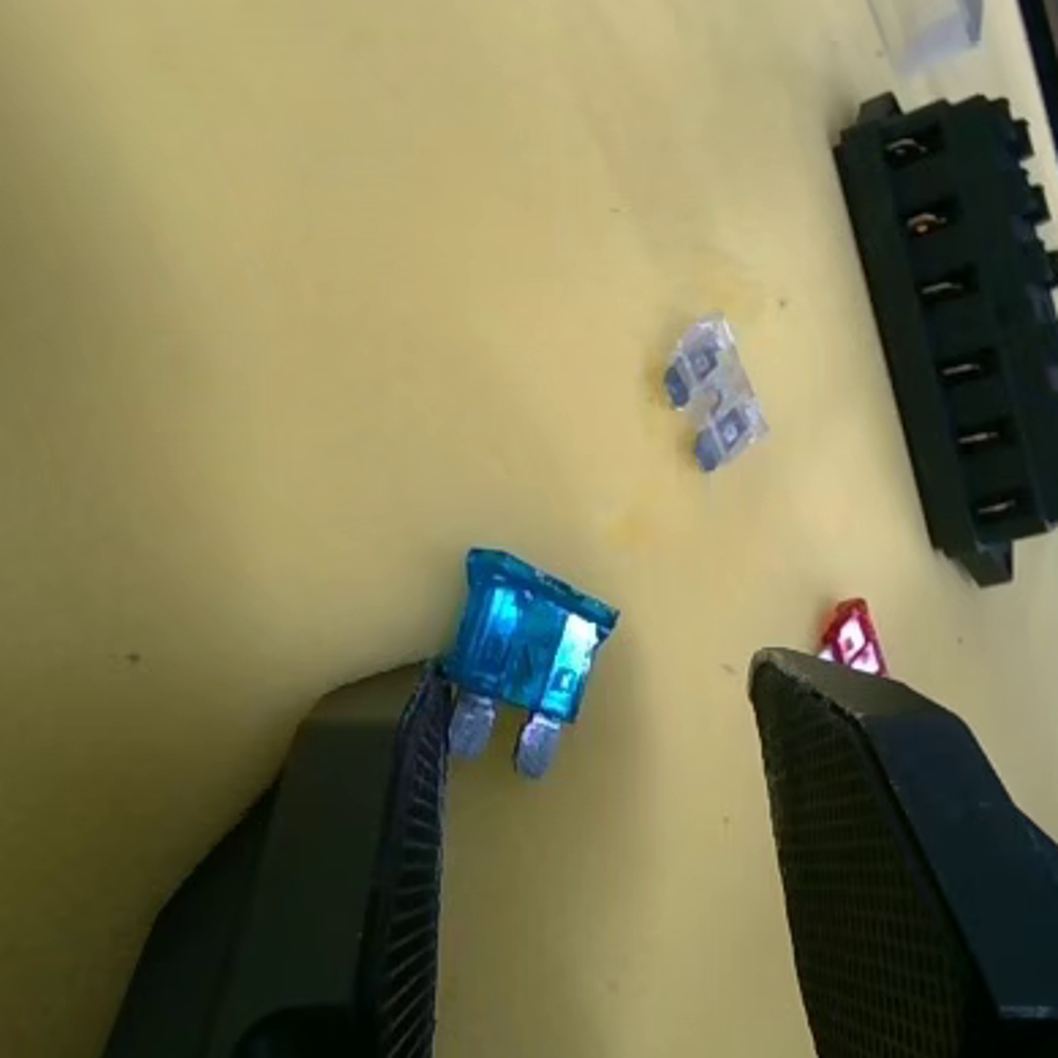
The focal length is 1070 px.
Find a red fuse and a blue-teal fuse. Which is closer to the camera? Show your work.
Red fuse: pixel (855, 640), depth ≈ 16.8 cm
Blue-teal fuse: pixel (534, 632), depth ≈ 10.3 cm
Compare the depths: 10.3 < 16.8
Closer to the camera: blue-teal fuse
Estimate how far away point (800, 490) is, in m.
0.179
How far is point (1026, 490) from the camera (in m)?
0.219
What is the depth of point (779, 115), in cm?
21.5
